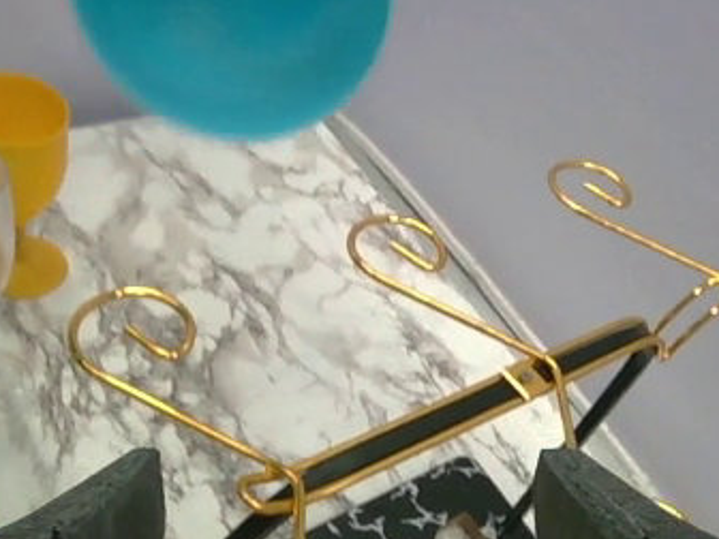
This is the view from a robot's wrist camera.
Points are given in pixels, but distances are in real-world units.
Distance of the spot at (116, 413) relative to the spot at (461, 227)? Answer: 0.418 m
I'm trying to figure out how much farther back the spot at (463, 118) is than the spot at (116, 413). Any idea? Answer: 0.206 m
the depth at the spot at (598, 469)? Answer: 0.126 m
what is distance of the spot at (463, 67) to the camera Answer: 0.847 m
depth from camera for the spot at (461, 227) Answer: 0.904 m
